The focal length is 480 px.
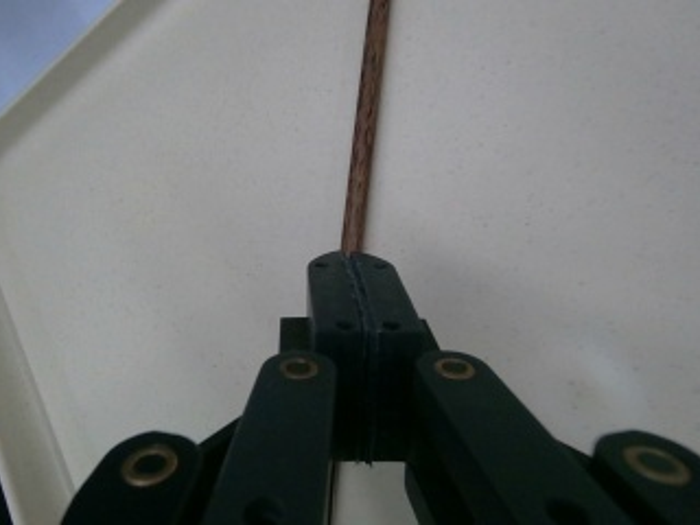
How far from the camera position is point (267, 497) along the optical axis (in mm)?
46

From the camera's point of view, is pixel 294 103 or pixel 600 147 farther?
pixel 294 103

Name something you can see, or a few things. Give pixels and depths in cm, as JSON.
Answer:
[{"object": "chopstick", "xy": [368, 121], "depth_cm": 14.0}, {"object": "tray", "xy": [114, 219], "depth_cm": 15.6}]

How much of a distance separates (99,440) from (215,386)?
41 millimetres

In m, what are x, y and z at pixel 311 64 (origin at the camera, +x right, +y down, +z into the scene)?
(-0.013, -0.063, 0.151)

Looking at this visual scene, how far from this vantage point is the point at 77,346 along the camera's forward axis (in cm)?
14.6

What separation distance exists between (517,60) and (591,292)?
0.065 meters

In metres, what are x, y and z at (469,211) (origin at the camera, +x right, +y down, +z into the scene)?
(0.030, -0.013, 0.126)

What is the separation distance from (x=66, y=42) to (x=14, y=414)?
15.2 cm

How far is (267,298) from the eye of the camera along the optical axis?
134 millimetres

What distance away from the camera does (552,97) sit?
0.128m

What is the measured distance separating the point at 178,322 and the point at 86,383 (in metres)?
0.037

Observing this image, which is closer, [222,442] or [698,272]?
[222,442]

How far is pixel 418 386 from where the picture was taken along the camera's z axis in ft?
0.221

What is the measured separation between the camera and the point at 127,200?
0.157 m

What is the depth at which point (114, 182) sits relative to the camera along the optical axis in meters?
0.160

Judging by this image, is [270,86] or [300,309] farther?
[270,86]

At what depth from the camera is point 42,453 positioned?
0.435 ft
